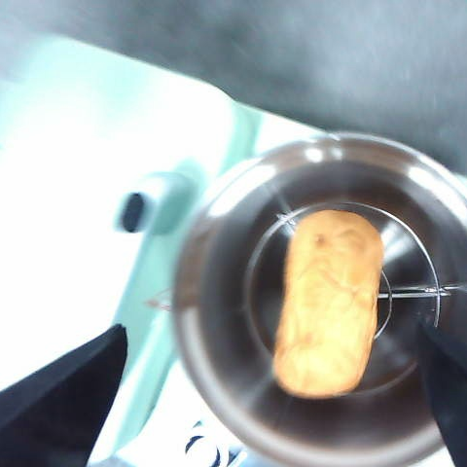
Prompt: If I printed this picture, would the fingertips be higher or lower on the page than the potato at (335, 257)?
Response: lower

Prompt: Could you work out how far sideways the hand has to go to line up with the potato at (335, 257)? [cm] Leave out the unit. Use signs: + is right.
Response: 2.9

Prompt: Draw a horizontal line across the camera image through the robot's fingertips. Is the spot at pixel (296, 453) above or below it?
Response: below

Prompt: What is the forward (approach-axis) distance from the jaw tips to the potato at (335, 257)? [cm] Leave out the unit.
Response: 7.8

